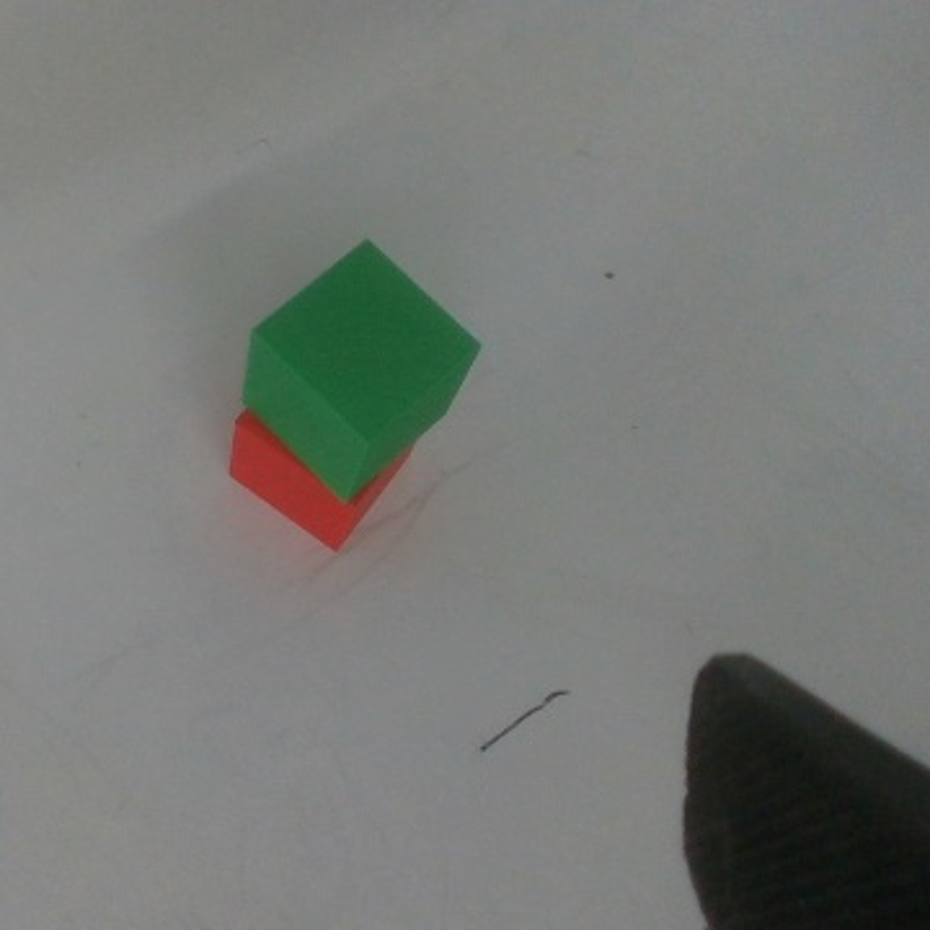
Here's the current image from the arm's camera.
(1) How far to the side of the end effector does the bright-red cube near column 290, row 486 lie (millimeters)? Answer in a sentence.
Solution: In the left-right direction, the bright-red cube near column 290, row 486 is displaced from the claw by 10 mm to the left.
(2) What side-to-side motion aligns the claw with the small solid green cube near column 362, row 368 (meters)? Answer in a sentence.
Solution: In the left-right direction, the small solid green cube near column 362, row 368 is displaced from the claw by 0.012 m to the right.
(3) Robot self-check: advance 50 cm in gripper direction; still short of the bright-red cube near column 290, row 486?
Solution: no
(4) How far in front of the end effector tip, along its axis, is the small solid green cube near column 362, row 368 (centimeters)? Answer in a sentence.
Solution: In the pointing direction, the distance still to close between the jaws and the small solid green cube near column 362, row 368 is 22.9 cm.
